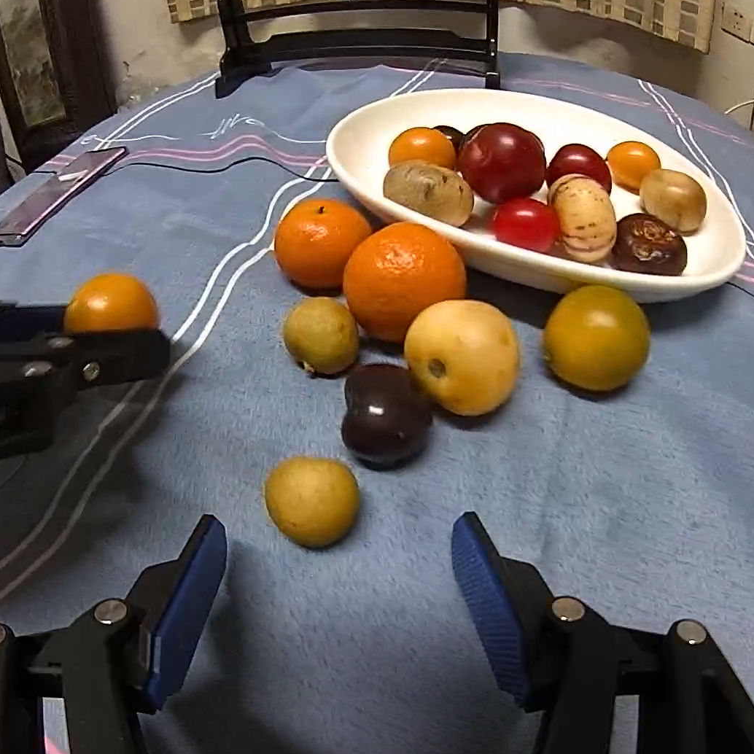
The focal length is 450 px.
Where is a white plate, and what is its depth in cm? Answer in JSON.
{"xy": [357, 144], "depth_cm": 24.2}
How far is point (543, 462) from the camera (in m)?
0.13
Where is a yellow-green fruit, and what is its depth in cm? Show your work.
Position in the image: (313, 496)
Edges: (265, 496), (358, 507)
Size in the image = √((358 - 265)² + (507 - 496)²) = 94 px
True size ≈ 2.6 cm
Distance from the camera = focal length × true size / size in the image = 450 × 2.6 / 94 = 12.4 cm
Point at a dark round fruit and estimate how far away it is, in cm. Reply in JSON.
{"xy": [649, 246], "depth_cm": 15.9}
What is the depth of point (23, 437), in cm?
8.0
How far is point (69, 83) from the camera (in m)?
1.00
